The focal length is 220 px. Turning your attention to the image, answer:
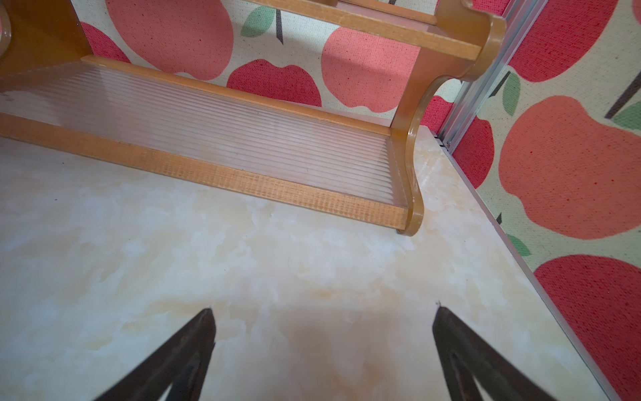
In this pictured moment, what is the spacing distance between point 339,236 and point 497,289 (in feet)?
0.524

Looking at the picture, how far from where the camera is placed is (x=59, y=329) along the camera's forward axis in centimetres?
13.5

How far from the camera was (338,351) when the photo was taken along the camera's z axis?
0.155 meters

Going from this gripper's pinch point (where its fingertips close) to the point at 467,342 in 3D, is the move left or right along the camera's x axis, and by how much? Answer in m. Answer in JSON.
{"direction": "right", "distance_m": 0.048}

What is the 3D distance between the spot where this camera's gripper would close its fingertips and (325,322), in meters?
0.081

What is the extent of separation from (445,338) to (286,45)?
43.5cm

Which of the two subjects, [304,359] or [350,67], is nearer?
[304,359]

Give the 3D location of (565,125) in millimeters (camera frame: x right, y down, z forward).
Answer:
(314, -83, 287)

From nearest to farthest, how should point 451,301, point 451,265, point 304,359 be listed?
point 304,359 < point 451,301 < point 451,265

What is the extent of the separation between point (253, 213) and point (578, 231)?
37.5 centimetres

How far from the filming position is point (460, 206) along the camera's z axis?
11.69 inches

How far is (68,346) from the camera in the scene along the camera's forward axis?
13.1 centimetres

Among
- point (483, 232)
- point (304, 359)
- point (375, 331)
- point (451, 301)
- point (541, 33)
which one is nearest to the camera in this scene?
point (304, 359)

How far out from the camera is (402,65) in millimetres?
404

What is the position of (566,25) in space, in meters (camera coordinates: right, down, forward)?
(0.328, -0.210, 0.297)

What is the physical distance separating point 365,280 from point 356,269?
0.011 metres

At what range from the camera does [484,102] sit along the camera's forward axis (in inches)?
16.36

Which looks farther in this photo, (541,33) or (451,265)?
(541,33)

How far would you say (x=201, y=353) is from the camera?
0.284 feet

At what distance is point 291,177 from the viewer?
0.865 feet

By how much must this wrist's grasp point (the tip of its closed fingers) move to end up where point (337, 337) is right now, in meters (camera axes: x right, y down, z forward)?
(0.011, 0.045, 0.065)

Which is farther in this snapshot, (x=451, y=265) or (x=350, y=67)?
(x=350, y=67)

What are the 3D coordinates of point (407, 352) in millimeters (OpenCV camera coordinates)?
(63, 107, 163)

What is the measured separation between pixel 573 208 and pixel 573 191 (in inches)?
0.76

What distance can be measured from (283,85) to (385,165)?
25.1cm

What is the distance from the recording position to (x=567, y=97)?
28.9 cm

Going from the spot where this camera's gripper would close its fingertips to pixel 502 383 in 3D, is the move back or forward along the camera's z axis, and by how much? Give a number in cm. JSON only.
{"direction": "back", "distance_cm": 3.4}
